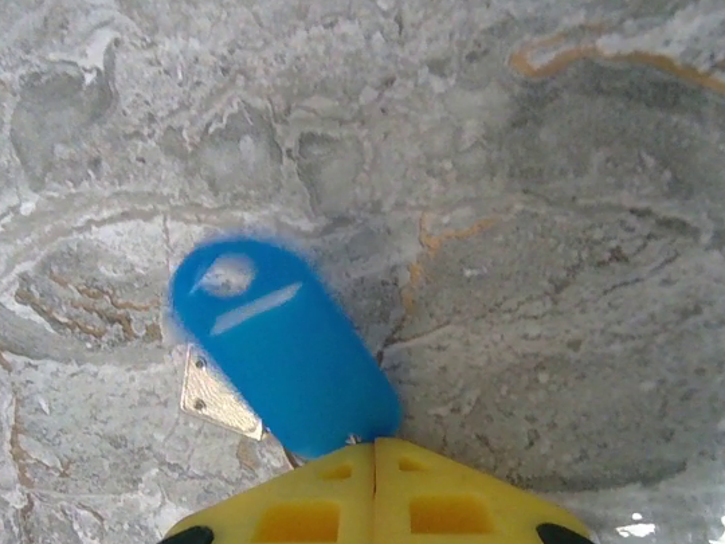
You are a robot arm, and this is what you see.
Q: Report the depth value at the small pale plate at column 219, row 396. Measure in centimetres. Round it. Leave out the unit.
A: 11
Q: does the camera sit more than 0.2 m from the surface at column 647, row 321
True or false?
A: False
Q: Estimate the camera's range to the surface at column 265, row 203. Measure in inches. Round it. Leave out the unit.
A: 4
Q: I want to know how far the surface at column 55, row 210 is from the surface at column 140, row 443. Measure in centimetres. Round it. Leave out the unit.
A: 5
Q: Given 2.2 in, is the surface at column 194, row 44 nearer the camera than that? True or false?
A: False
